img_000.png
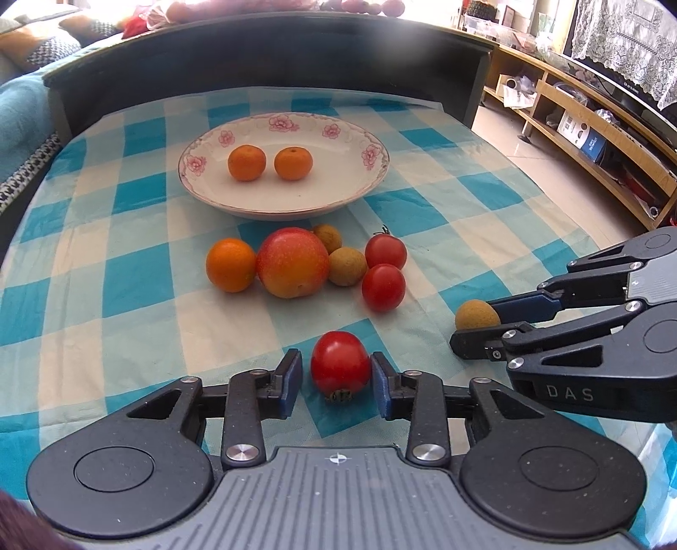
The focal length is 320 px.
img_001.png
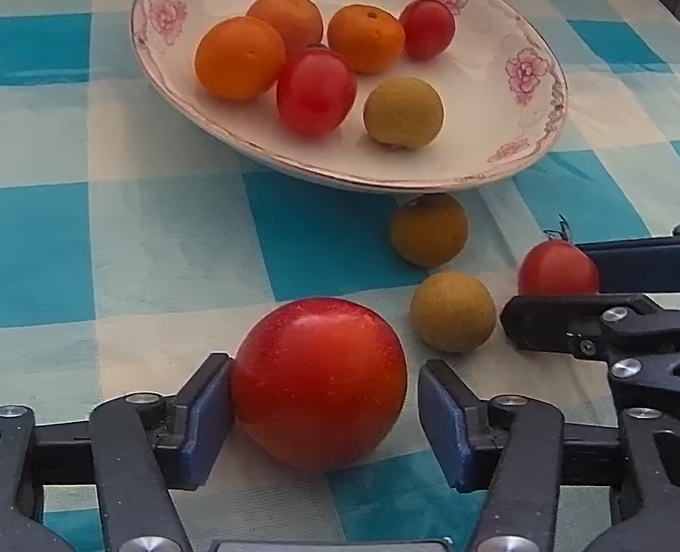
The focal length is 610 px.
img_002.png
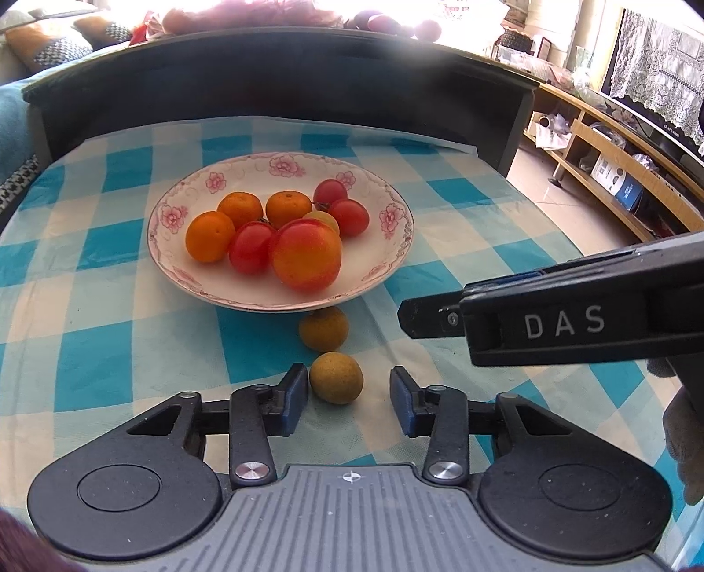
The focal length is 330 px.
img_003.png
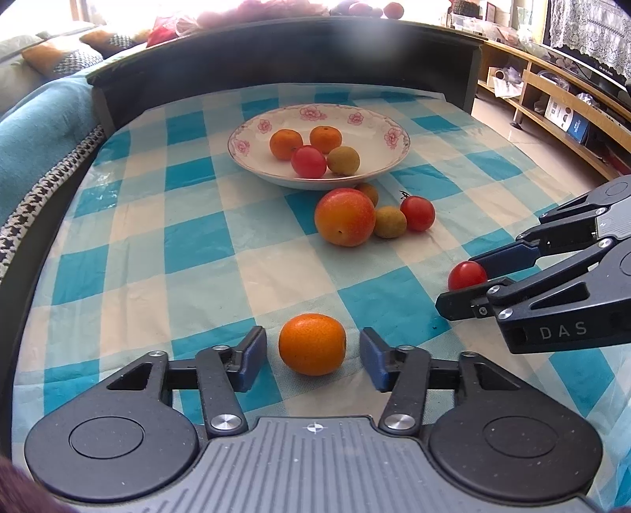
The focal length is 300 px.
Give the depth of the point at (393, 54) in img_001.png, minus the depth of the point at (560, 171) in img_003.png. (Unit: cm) -60.4 centimetres
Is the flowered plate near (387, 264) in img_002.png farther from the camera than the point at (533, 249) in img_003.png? yes
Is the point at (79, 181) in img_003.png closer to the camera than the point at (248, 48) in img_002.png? no
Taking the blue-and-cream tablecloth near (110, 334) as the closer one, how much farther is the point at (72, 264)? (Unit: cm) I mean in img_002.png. 2.6 centimetres
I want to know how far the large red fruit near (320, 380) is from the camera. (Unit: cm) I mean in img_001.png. 13.1 centimetres
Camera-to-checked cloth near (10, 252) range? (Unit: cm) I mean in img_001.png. 17.6 centimetres
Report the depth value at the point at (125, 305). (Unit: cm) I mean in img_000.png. 17.8 centimetres
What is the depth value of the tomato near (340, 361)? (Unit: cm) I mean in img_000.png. 13.9 centimetres
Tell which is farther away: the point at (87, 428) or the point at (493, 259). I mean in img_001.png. the point at (493, 259)
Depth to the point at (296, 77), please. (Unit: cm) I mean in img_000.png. 34.7 centimetres
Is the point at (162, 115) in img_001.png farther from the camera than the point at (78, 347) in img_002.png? yes
